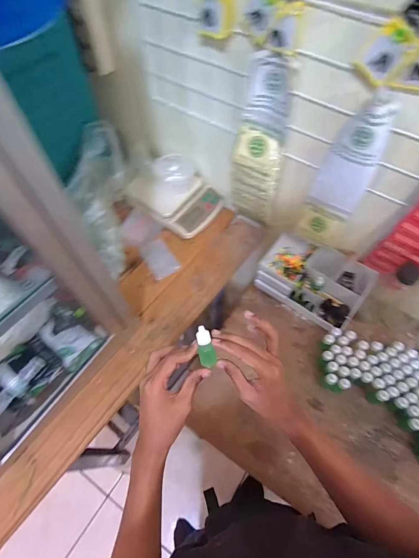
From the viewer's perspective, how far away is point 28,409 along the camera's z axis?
0.52 metres

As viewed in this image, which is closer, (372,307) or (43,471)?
(43,471)

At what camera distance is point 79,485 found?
121.7cm

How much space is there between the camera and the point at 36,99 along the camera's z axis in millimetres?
628

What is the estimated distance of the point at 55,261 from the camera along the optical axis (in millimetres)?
356

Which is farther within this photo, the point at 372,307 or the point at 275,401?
the point at 372,307

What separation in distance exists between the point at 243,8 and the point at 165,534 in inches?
57.37

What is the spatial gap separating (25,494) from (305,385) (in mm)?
554

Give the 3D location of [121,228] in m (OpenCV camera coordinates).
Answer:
(-0.215, -0.123, 0.752)

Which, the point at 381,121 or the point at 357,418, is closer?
the point at 381,121

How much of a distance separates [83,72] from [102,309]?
508 millimetres

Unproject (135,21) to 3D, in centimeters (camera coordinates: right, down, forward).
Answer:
(-13.7, -47.8, 56.4)

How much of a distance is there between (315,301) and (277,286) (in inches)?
3.88

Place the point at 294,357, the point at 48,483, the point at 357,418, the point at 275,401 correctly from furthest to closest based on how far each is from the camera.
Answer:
1. the point at 294,357
2. the point at 357,418
3. the point at 48,483
4. the point at 275,401

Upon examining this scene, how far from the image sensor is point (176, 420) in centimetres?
39.2

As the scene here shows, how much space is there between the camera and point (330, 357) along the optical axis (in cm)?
65.1

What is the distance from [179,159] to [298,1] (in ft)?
1.40

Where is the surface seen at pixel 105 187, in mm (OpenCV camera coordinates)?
(-233, -206, 687)

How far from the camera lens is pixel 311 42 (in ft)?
1.49

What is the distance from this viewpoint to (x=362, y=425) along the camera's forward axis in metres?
0.63

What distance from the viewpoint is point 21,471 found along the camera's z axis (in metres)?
0.51

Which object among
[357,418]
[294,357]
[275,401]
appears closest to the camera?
[275,401]

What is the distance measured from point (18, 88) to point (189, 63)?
13.21 inches
